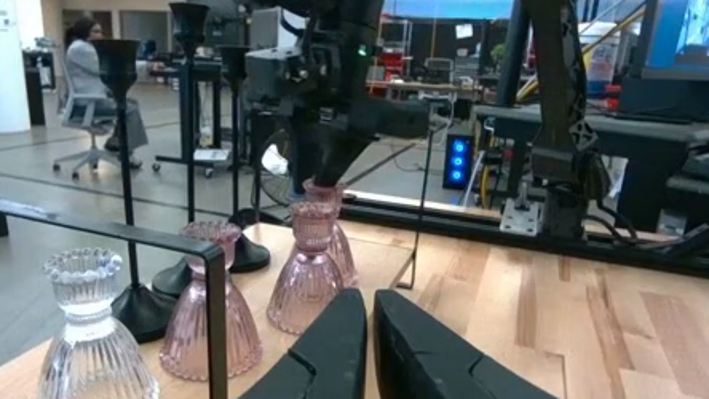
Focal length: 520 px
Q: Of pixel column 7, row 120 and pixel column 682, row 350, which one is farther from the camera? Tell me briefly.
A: Looks like pixel column 7, row 120.
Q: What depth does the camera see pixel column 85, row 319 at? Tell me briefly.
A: The camera is 25.7 centimeters from pixel column 85, row 319.
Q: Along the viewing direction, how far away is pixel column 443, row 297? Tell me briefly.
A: About 51.1 centimeters.
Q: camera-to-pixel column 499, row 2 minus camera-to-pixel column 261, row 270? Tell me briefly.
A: It's 337.2 centimeters deeper.
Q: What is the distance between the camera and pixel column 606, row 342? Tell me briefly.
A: Looks like 45.8 centimeters.
